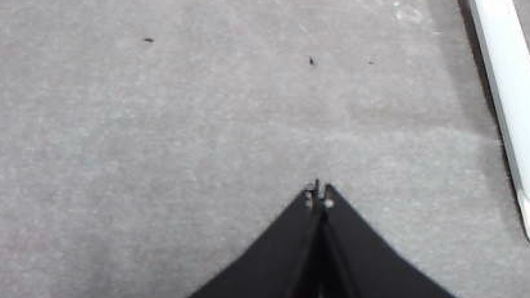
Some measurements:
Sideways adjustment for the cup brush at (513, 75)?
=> About 8.6 centimeters to the right, I think.
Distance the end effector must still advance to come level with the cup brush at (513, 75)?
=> 12.7 centimeters forward.
